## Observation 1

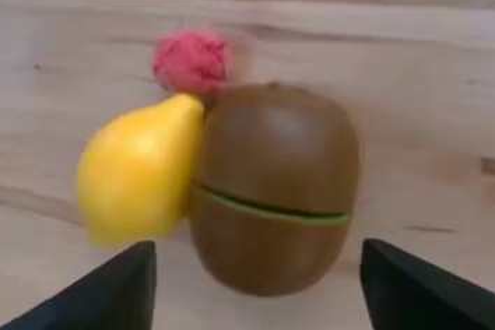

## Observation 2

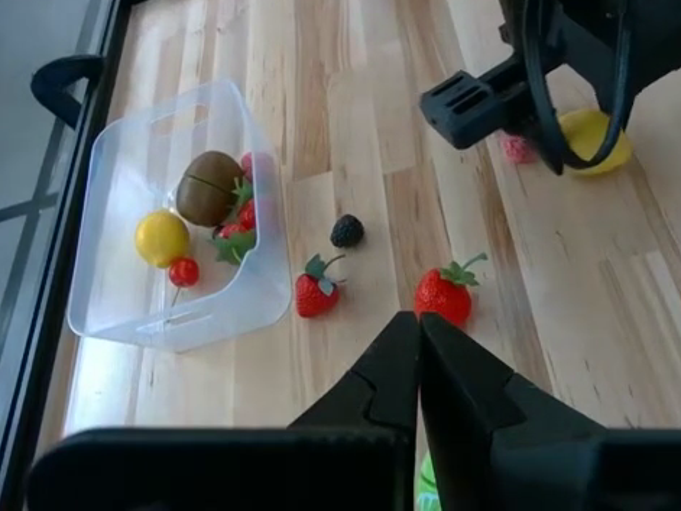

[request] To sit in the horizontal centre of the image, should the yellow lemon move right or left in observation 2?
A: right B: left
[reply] B
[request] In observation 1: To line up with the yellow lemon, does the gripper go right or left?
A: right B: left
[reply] B
